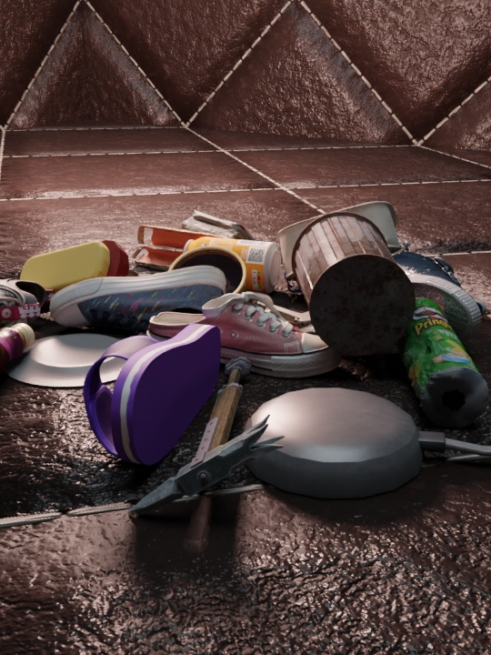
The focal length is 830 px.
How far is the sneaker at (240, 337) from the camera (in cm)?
101.0
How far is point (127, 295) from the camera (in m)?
1.057
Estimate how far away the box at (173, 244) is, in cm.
140.2
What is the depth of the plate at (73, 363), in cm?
102.9
